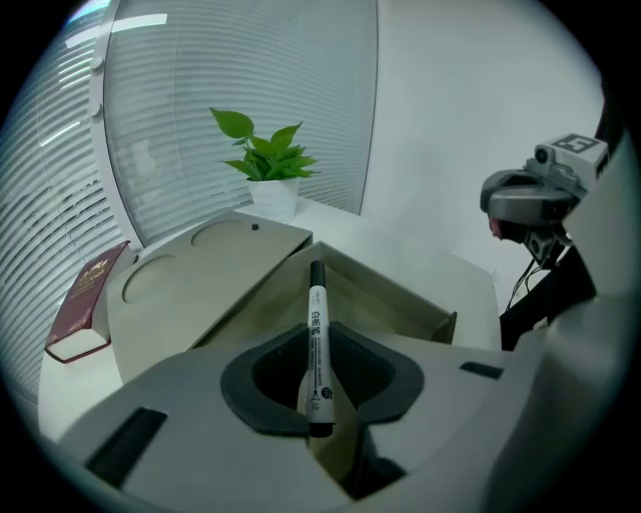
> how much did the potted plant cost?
i can't tell the plant's price from this photo.
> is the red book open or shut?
the red book is shut.
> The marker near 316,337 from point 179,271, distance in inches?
6.1 in
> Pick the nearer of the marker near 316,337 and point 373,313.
the marker near 316,337
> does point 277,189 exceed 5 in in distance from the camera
yes
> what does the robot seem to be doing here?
it looks like the gripper is holding a marker over an open box, maybe to put it in or take it out.
